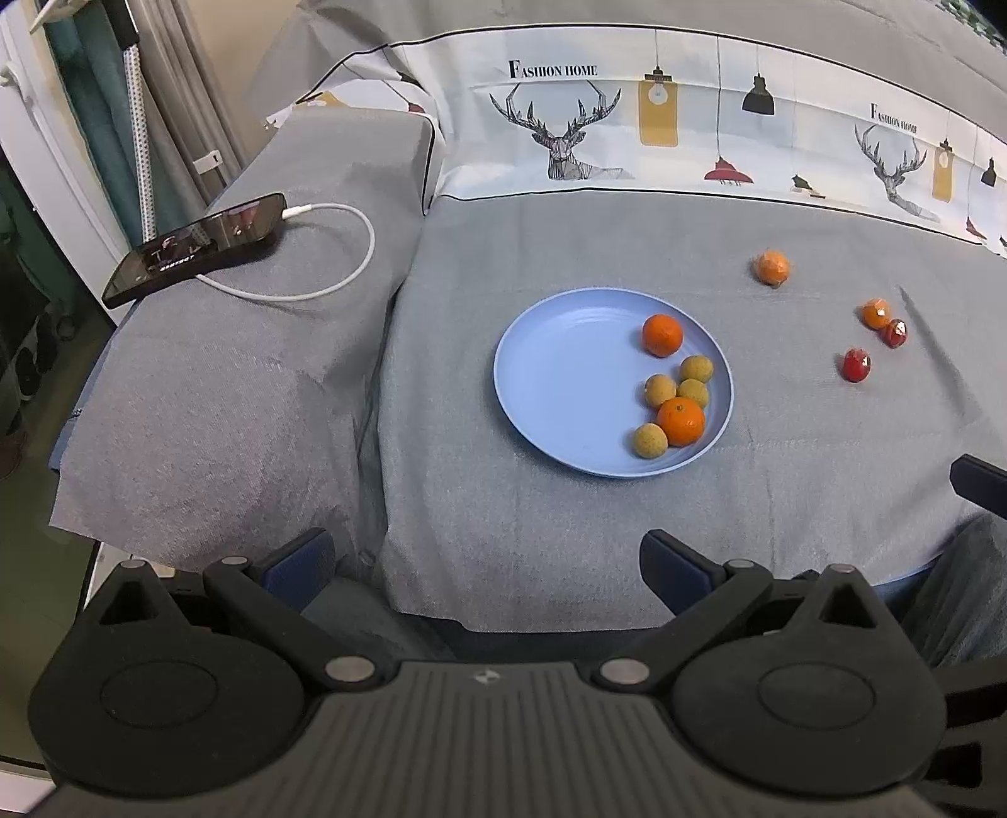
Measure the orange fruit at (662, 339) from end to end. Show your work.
Physical size ≈ 3.7 cm
Edge pixels: (662, 314), (662, 357)
Size in the image = 357 - 314 = 43 px
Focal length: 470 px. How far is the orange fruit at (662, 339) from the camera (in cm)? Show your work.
Distance from the camera = focal length · physical size / size in the image = 470 · 3.7 / 43 = 40.4 cm
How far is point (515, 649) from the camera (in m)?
0.289
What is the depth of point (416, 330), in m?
0.421
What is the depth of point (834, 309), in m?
0.412
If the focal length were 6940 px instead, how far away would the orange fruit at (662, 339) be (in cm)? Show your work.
Distance from the camera = focal length · physical size / size in the image = 6940 · 3.7 / 43 = 597.2 cm
